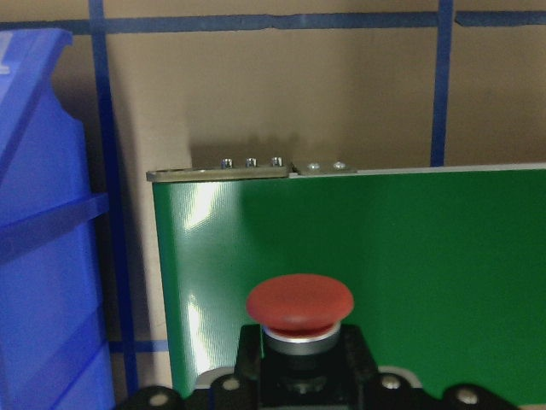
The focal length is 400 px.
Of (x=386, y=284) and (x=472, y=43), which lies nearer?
(x=386, y=284)

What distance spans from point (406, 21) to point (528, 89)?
10.3cm

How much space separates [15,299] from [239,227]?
0.125m

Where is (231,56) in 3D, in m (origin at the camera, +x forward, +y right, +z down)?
(0.284, -0.034, -0.106)

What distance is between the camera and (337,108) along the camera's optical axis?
29.2 centimetres

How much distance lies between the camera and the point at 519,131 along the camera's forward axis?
296mm

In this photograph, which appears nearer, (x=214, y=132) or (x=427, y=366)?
(x=427, y=366)

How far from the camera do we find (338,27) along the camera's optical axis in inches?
11.03

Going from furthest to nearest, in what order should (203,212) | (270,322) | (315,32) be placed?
(315,32)
(203,212)
(270,322)

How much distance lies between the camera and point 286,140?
297mm

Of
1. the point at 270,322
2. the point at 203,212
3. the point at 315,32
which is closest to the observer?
the point at 270,322

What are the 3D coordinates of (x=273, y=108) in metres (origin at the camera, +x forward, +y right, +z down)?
(0.292, -0.005, -0.071)

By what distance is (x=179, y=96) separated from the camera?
290 millimetres

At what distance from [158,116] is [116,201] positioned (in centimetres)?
7.3

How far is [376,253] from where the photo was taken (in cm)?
24.9

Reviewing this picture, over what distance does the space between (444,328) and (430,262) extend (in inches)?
1.80

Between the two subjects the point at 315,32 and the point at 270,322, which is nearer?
the point at 270,322

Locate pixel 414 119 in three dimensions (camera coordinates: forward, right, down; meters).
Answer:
(0.294, 0.099, -0.063)

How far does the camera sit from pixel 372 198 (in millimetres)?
244

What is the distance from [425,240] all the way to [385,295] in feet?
0.140

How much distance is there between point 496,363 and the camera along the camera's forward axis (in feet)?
0.858

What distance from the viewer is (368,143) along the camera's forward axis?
298 millimetres

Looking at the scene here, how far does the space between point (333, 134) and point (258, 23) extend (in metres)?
0.094
